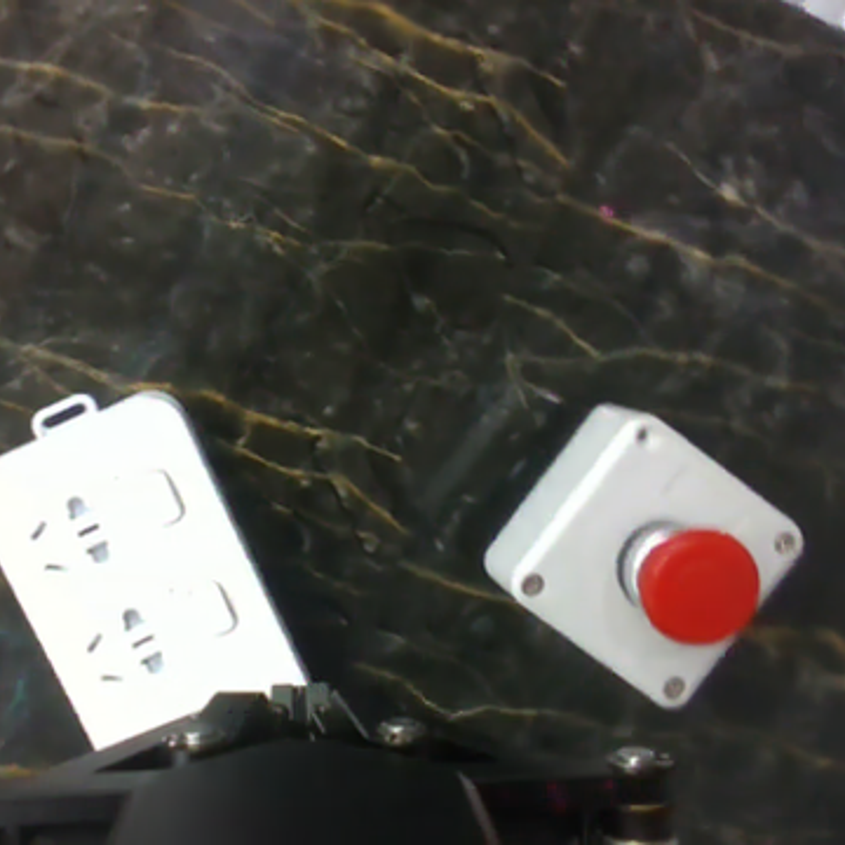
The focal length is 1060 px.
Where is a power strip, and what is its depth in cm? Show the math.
Position in the image: (102, 515)
Edge pixels: (26, 615), (230, 520)
Size in the image = √((230 - 26)² + (615 - 520)²) = 225 px
Real size ≈ 7.3 cm
Distance from the camera = focal length · real size / size in the image = 1060 · 7.3 / 225 = 34.4 cm
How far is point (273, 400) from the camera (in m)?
0.379
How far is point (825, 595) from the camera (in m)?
0.413
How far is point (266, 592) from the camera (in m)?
0.364
